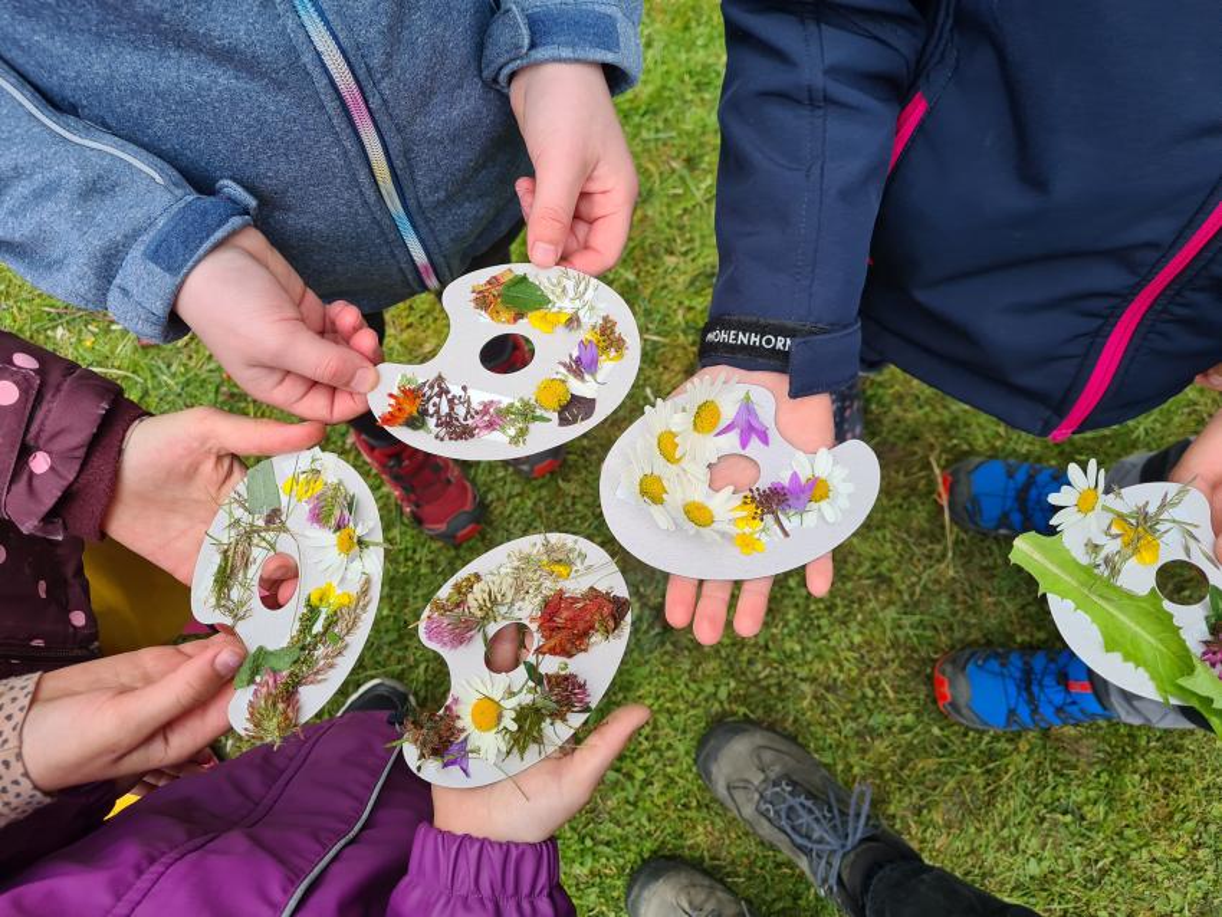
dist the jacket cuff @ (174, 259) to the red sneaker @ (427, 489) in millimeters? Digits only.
341
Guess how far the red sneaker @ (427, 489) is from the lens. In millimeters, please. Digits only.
847
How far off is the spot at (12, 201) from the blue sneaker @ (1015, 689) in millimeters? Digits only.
781
